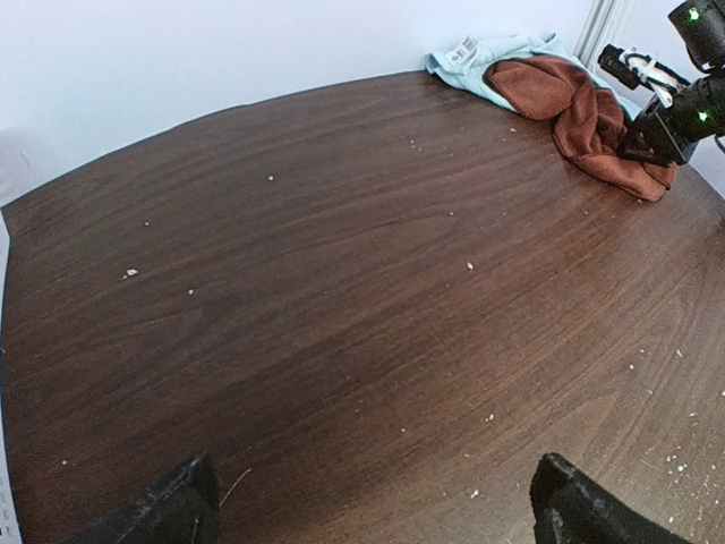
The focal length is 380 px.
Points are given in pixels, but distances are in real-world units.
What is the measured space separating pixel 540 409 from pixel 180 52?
16.79 inches

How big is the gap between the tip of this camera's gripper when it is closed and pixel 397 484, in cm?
11.1

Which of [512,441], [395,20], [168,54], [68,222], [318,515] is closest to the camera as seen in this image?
[318,515]

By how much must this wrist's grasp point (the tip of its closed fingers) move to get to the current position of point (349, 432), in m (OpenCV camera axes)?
(-0.014, 0.030, 0.109)

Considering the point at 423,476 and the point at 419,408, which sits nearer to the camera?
the point at 423,476

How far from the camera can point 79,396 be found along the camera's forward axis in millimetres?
188

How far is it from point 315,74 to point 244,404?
1.189 ft

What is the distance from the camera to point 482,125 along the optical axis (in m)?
0.394

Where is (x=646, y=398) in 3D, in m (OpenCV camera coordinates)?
(0.205, 0.086, 0.226)

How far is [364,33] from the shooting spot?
37.8 cm

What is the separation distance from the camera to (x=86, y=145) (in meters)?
0.296

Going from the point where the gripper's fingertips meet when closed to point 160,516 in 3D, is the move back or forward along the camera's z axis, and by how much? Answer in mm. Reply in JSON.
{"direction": "back", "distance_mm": 31}

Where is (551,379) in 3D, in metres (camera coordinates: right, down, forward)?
(0.120, 0.064, 0.231)

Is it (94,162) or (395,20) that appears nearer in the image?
(94,162)

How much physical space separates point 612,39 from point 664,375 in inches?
25.25

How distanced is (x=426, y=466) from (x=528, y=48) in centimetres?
57.9

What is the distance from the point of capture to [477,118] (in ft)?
1.318

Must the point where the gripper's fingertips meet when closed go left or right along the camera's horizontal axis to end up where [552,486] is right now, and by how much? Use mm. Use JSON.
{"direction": "right", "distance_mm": 45}

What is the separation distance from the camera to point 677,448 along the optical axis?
8.04 inches

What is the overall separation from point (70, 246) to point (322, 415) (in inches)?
9.88

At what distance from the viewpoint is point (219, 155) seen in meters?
0.321

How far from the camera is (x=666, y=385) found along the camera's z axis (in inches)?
9.19

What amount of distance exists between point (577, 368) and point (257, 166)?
30.5 cm

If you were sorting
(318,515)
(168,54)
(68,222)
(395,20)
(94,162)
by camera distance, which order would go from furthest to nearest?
(395,20), (94,162), (168,54), (68,222), (318,515)

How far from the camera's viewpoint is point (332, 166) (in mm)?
323

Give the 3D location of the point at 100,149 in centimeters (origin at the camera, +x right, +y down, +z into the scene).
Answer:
(-28.1, -13.9, 30.8)

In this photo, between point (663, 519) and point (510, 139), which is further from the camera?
point (510, 139)
